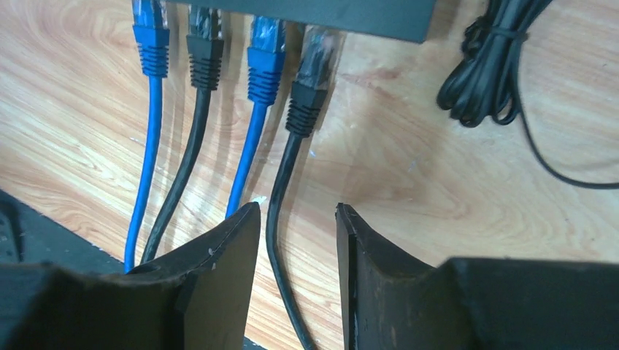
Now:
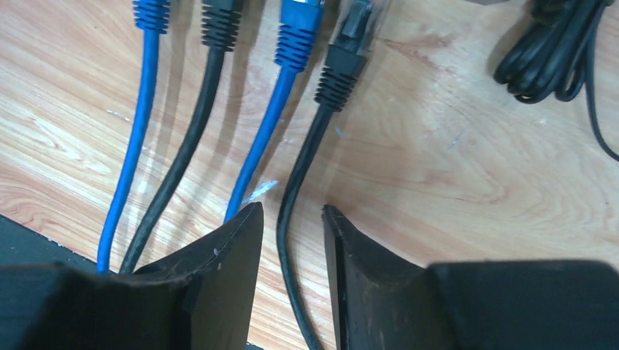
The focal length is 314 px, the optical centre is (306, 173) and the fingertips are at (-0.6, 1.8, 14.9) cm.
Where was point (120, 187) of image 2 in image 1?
[138, 200]
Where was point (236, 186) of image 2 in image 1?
[229, 199]
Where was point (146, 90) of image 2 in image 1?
[154, 123]
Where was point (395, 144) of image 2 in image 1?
[361, 164]
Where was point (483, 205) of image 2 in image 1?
[449, 220]
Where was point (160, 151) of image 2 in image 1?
[172, 171]
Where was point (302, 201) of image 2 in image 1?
[287, 215]
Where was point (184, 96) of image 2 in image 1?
[186, 125]
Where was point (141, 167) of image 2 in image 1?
[158, 184]
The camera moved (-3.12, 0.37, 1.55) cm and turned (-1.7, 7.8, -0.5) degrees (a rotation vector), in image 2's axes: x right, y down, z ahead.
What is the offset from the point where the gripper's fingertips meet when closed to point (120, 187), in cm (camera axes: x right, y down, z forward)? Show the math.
In image 1: (138, 200)
Lens distortion: small
Corrected for the turn = (138, 200) rotated by (1.7, -7.8, 0.5) degrees = (79, 191)
Shift in x = 79 - 120 = -41 px
Pixels from centre = 79 - 306 = -227 px
Depth = (focal length * move right - pixels from centre * move ahead) / shift = (314 * (-3.12) - (-227) * 1.55) / (-41) = (-979.68 - (-351.85)) / (-41) = -627.83 / (-41) = 15.3 cm
Right of the camera = (x - centre x) * depth / focal length = (120 - 306) * 15.3 / 314 = -9.1 cm
Down from the camera = (y - centre y) * depth / focal length = (187 - 173) * 15.3 / 314 = 0.7 cm
Offset = (right, down, depth) - fingertips = (-9.1, 0.7, 15.3) - (-0.6, 1.8, 14.9) = (-8.5, -1.1, 0.4) cm
Is that point where the fingertips would close? no
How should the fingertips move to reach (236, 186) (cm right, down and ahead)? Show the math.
In image 1: (229, 199)
Lens distortion: small
Corrected for the turn = (229, 199) rotated by (1.7, -7.8, 0.5) degrees = (182, 190)
Shift in x = 182 - 236 = -54 px
Pixels from centre = 182 - 306 = -124 px
Depth = (focal length * move right - pixels from centre * move ahead) / shift = (314 * (-3.12) - (-124) * 1.55) / (-54) = (-979.68 - (-192.2)) / (-54) = -787.48 / (-54) = 14.6 cm
Right of the camera = (x - centre x) * depth / focal length = (236 - 306) * 14.6 / 314 = -3.3 cm
Down from the camera = (y - centre y) * depth / focal length = (186 - 173) * 14.6 / 314 = 0.6 cm
Offset = (right, down, depth) - fingertips = (-3.3, 0.6, 14.6) - (-0.6, 1.8, 14.9) = (-2.7, -1.2, -0.3) cm
Is that point where the fingertips would close? maybe
